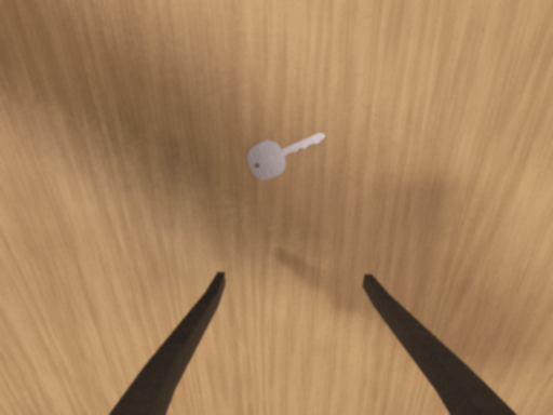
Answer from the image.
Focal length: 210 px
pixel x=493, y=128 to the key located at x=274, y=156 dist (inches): 6.6
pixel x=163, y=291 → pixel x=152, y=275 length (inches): 0.8
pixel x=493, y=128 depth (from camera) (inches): 6.3
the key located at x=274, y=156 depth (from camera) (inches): 6.3
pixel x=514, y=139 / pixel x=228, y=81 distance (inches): 8.7
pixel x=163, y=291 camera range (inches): 7.9
